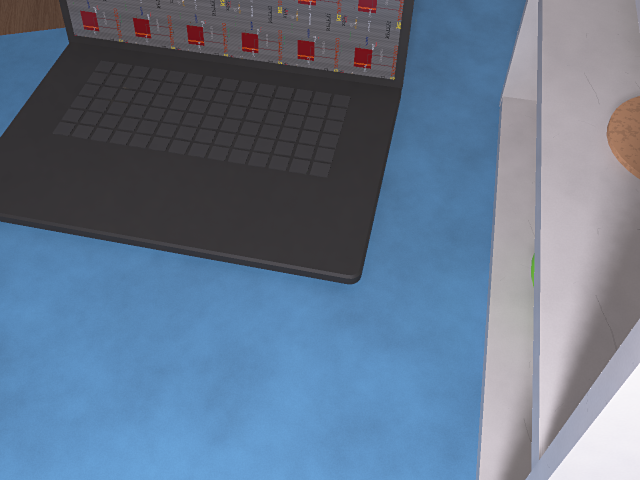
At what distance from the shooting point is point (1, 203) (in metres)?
0.583

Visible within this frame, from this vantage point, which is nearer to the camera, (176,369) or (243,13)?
(176,369)

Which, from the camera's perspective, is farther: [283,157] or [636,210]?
[283,157]

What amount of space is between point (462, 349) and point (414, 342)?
0.036m

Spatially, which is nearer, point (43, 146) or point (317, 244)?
point (317, 244)

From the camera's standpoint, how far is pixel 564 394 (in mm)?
309

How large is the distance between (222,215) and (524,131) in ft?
0.960

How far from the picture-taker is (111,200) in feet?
1.920

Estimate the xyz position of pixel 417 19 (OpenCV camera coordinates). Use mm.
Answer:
(110, -250, 769)

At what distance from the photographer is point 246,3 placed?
2.135 ft

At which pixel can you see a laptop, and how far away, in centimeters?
(215, 129), 64.0 centimeters

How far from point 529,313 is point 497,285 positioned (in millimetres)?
33

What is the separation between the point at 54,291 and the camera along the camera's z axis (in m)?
0.542

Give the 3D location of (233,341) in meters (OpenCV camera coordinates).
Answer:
(-0.065, 0.077, 0.514)

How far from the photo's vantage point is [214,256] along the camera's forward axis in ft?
1.818

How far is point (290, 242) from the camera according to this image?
557mm

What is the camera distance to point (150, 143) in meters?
0.628

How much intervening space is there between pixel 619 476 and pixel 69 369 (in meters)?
0.385
